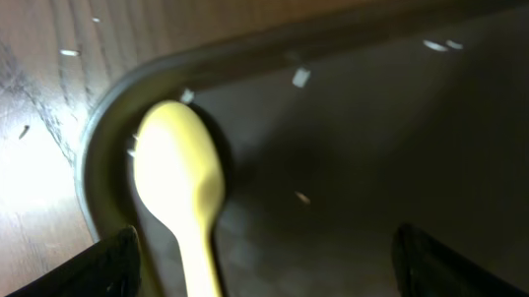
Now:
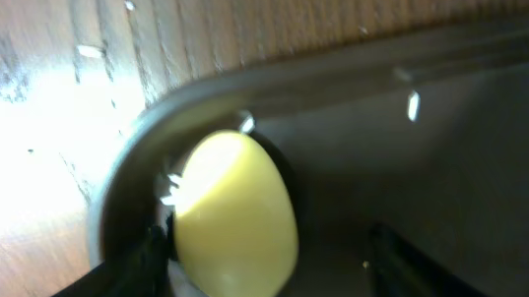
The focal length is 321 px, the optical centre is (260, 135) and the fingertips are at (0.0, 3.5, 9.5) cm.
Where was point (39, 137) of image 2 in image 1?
[33, 116]
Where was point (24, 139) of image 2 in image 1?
[21, 117]
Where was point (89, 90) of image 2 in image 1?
[69, 81]
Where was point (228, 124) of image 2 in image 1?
[172, 96]
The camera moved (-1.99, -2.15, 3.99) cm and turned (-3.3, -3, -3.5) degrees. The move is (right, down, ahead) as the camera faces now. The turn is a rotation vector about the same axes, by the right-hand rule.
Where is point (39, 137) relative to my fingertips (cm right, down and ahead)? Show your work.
In image 1: (33, 116)
Lens distortion: small
Without the rotation = (33, 116) rotated by (3.3, 3, 3.5) degrees = (58, 85)
Disparity in y = 85 - 137 = -52 px
Pixels from centre = 85 - 135 = -50 px
Depth = (focal length * move down - pixels from centre * move ahead) / disparity = (321 * (-2.15) - (-50) * 3.99) / (-52) = (-690.15 - (-199.5)) / (-52) = -490.65 / (-52) = 9.4 cm
Right of the camera = (x - centre x) * depth / focal length = (39 - 260) * 9.4 / 321 = -6.5 cm
Down from the camera = (y - centre y) * depth / focal length = (137 - 135) * 9.4 / 321 = 0.1 cm
From the fingertips = (right, down, depth) - fingertips = (-6.5, 0.1, 9.4) - (0.0, 3.5, 9.5) = (-6.5, -3.4, -0.1) cm
If I closed now, would that point be between the fingertips? no
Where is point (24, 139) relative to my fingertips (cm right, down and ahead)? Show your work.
In image 1: (21, 117)
Lens distortion: small
Without the rotation = (21, 117) rotated by (3.3, 3, 3.5) degrees = (47, 86)
Disparity in y = 86 - 139 = -53 px
Pixels from centre = 86 - 135 = -49 px
Depth = (focal length * move down - pixels from centre * move ahead) / disparity = (321 * (-2.15) - (-49) * 3.99) / (-53) = (-690.15 - (-195.51)) / (-53) = -494.64 / (-53) = 9.3 cm
Right of the camera = (x - centre x) * depth / focal length = (24 - 260) * 9.3 / 321 = -6.8 cm
Down from the camera = (y - centre y) * depth / focal length = (139 - 135) * 9.3 / 321 = 0.1 cm
From the fingertips = (right, down, depth) - fingertips = (-6.8, 0.1, 9.3) - (0.0, 3.5, 9.5) = (-6.8, -3.4, -0.2) cm
If I closed now, would that point be between the fingertips? no
